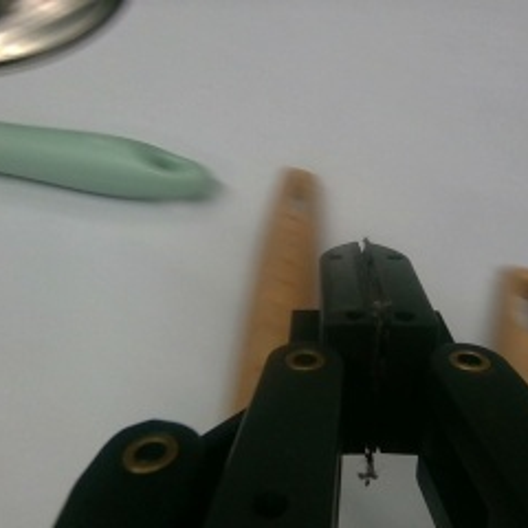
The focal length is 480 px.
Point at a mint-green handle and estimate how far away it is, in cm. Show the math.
Location: (67, 159)
Opposite edges: (60, 186), (70, 130)
Size in pixels = √((70 − 60)² + (186 − 130)²) = 57 px
Actual size ≈ 2.4 cm
Distance from the camera = focal length × actual size ÷ size in pixels = 480 × 2.4 ÷ 57 = 20.2 cm
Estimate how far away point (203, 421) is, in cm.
15.8
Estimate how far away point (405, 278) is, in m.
0.093
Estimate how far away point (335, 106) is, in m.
0.235
